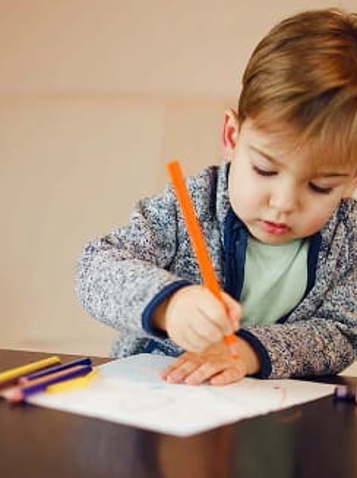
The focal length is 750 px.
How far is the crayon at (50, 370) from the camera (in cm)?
56.4
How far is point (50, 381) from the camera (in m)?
0.521
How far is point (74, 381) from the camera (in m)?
0.553
